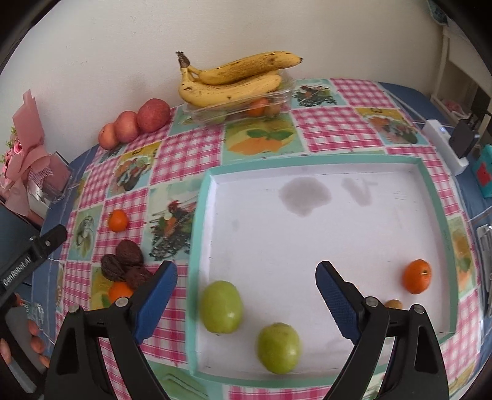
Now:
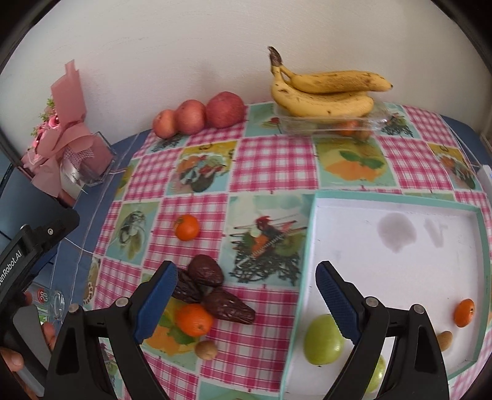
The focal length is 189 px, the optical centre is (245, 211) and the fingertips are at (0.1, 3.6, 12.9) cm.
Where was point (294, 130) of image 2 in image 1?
[203, 121]
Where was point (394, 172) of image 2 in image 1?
[304, 139]
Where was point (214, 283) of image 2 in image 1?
[133, 262]
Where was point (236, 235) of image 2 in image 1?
[154, 221]
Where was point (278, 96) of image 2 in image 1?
[184, 94]
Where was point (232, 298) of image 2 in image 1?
[145, 273]
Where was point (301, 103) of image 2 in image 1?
[202, 95]
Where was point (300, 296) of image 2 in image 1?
[194, 265]
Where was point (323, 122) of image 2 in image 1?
[227, 107]
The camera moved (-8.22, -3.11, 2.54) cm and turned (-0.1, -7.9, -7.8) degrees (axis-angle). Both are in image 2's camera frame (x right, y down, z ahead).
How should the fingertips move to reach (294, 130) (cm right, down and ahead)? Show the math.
In image 1: (203, 121)
Lens distortion: too large to triangulate
Estimated depth ≈ 25.2 cm
Right of the camera ≈ 7.2 cm
Down from the camera ≈ -11.8 cm
Offset = (right, down, depth) − fingertips = (7.2, -11.8, 25.2) − (0.1, 3.6, 12.9) = (7.1, -15.4, 12.3) cm
Between the fingers? no
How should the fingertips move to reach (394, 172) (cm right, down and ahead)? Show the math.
In image 1: (304, 139)
Lens distortion: too large to triangulate
Estimated depth ≈ 19.7 cm
Right of the camera ≈ 20.7 cm
Down from the camera ≈ -5.4 cm
Offset = (right, down, depth) − fingertips = (20.7, -5.4, 19.7) − (0.1, 3.6, 12.9) = (20.6, -9.0, 6.8) cm
Between the fingers? no
